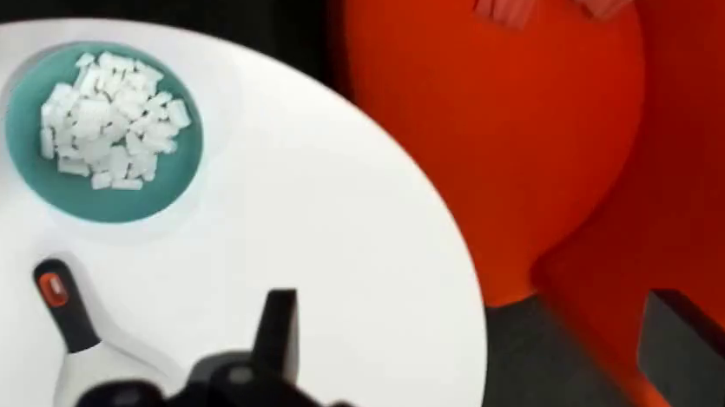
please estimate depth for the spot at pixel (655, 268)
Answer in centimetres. 108.0 cm
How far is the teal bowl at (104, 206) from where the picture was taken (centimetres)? 65.0 cm
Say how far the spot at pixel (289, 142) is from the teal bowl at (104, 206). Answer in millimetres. 207 mm
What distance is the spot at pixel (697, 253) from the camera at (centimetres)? 103.9 cm
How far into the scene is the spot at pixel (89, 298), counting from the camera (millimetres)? 702 mm
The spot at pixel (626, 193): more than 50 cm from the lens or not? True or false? true
